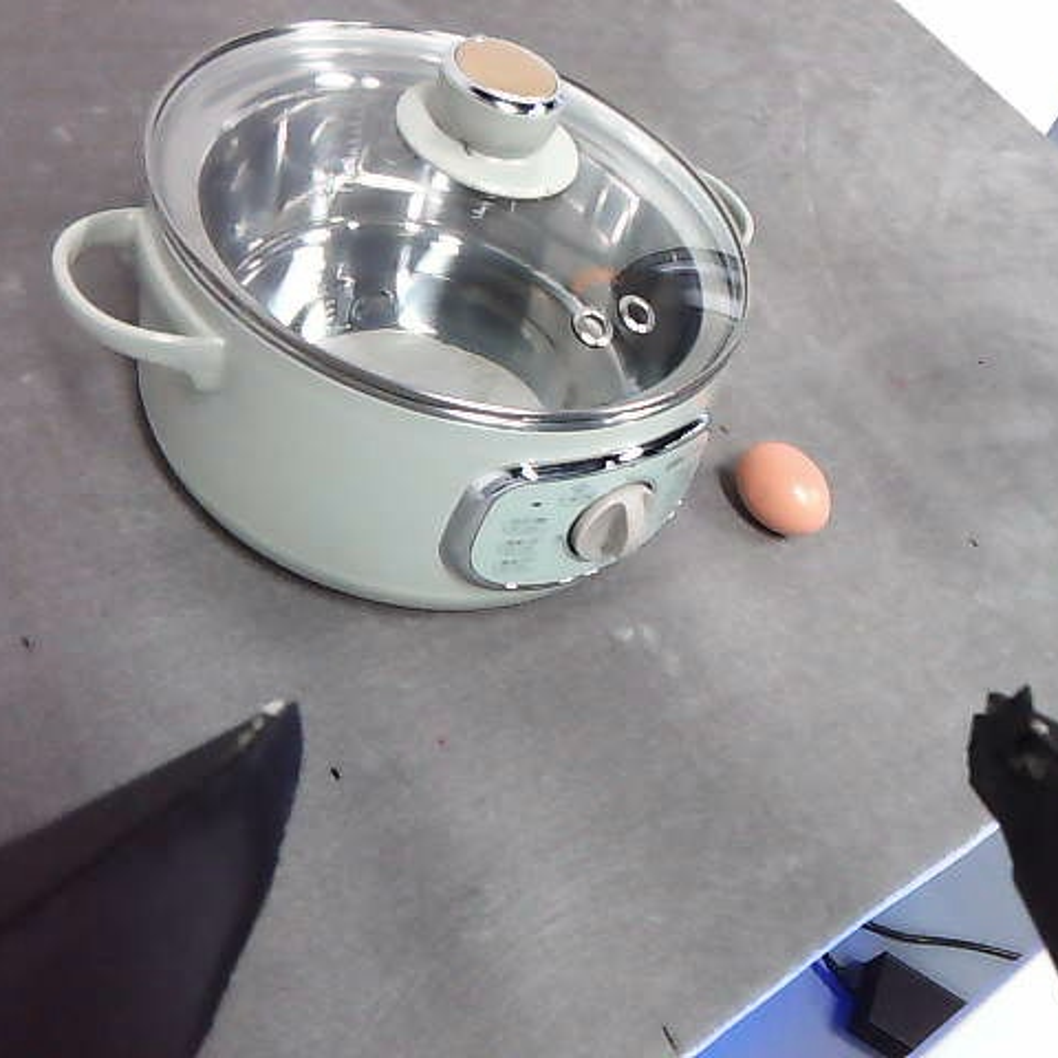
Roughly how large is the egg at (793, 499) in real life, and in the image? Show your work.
Real size: about 5.7 cm
Endpoints: (746, 452), (821, 527)
Size in pixels = sqrt((821 - 746)^2 + (527 - 452)^2) = 106 px
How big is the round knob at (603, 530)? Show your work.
Real size: about 3.6 cm
Endpoints: (571, 546), (652, 506)
Size in pixels = sqrt((652 - 571)^2 + (546 - 506)^2) = 90 px
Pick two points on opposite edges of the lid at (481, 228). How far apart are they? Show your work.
Real size: about 24.2 cm
Endpoints: (147, 168), (743, 276)
Size in pixels = sqrt((743 - 147)^2 + (276 - 168)^2) = 606 px
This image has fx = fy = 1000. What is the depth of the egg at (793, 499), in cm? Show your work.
Distance from the camera = focal length * real size / size in pixels = 1000 * 5.7 / 106 = 53.8 cm
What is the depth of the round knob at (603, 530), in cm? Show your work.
Distance from the camera = focal length * real size / size in pixels = 1000 * 3.6 / 90 = 40.0 cm
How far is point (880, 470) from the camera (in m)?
0.614
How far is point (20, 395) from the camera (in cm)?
44.2
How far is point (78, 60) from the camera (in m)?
0.591
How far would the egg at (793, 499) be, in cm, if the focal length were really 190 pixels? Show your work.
Distance from the camera = focal length * real size / size in pixels = 190 * 5.7 / 106 = 10.2 cm
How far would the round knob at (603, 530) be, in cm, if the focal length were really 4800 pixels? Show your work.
Distance from the camera = focal length * real size / size in pixels = 4800 * 3.6 / 90 = 192.0 cm
